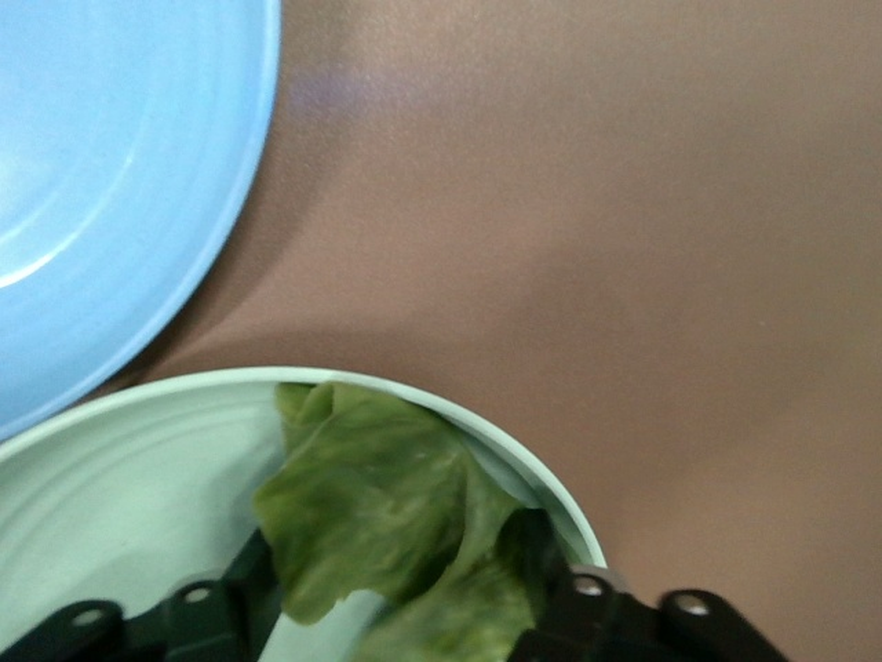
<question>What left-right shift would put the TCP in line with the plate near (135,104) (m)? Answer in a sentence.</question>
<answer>Measured sideways from the fingers, the position of the plate near (135,104) is 0.059 m left.</answer>
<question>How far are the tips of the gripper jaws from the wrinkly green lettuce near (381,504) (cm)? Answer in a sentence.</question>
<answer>Distance from the claw tips to the wrinkly green lettuce near (381,504) is estimated at 3.9 cm.</answer>
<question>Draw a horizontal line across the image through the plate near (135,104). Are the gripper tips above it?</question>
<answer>No.</answer>
